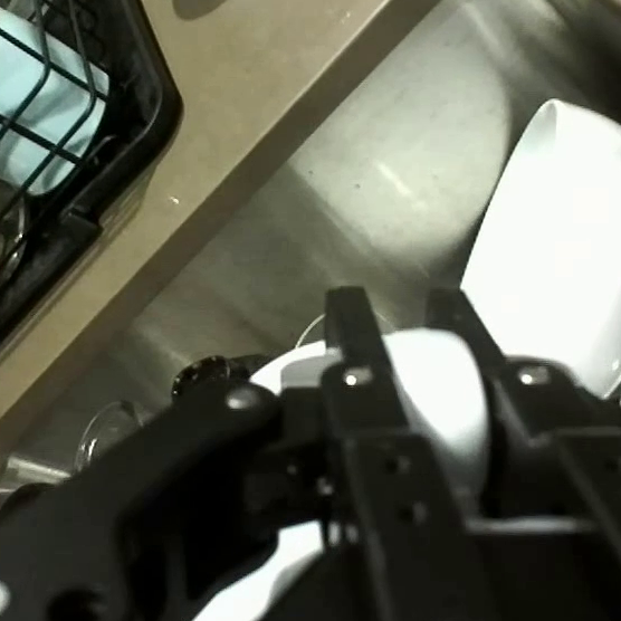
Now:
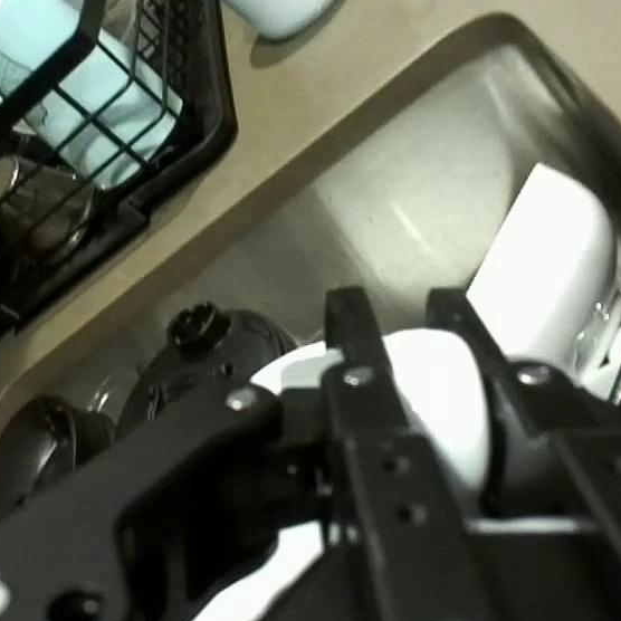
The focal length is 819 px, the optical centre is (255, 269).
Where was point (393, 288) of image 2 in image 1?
[390, 253]
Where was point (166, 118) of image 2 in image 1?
[97, 105]
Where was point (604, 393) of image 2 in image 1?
out of view
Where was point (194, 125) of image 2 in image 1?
[128, 104]
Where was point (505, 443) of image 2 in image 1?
on the gripper
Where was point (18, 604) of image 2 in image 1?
on the gripper
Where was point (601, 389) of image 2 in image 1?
out of view
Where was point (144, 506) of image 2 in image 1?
on the gripper
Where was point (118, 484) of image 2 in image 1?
on the gripper
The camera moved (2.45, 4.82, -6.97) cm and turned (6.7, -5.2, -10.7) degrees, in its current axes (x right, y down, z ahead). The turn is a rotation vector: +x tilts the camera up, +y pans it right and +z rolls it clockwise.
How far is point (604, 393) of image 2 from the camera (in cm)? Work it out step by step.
In image 1: out of view, so can't triangulate
Depth by eye ~ 36.4 cm
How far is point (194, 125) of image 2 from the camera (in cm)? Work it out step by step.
In image 1: (128, 104)
Lens distortion: small
Corrected for the turn = (128, 104) rotated by (-6.7, 5.2, 10.7) degrees = (228, 189)
Disparity in y = 189 - 125 = 64 px
Pixels from centre = 189 - 269 = -80 px
Depth = (focal length * move down - pixels from centre * move ahead) / disparity = (819 * 4.82 - (-80) * (-6.97)) / 64 = (3947.58 - 557.6) / 64 = 3389.98 / 64 = 53.0 cm
